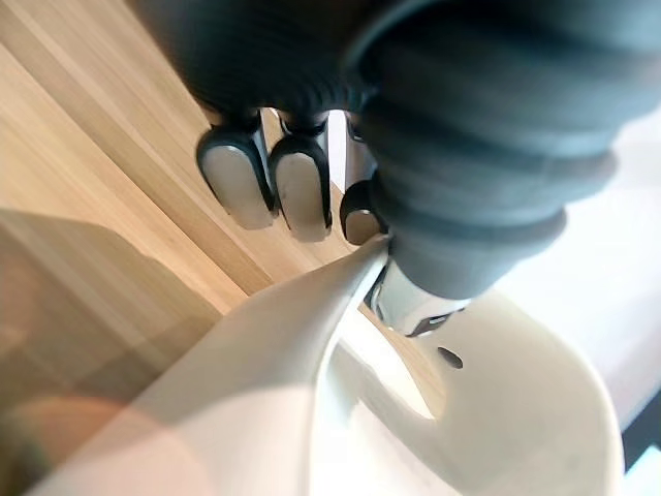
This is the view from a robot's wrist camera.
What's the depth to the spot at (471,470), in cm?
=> around 14.9 centimetres
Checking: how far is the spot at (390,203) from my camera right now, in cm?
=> around 6.5 centimetres
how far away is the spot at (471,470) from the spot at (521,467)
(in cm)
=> around 3.1 centimetres
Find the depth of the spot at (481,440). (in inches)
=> around 5.8 inches
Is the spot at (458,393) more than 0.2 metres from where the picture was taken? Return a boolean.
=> false
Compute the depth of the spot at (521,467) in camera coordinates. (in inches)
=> around 4.9 inches
